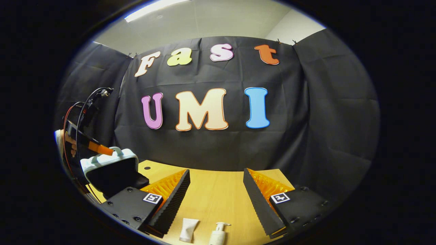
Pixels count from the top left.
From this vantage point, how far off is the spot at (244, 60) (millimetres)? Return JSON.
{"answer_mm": 719}
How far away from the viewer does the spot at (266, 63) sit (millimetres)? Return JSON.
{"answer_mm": 691}
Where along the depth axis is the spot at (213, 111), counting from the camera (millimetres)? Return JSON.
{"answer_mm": 750}
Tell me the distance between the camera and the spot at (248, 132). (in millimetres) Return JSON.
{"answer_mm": 732}
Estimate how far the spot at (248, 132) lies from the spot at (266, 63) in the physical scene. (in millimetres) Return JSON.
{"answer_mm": 673}
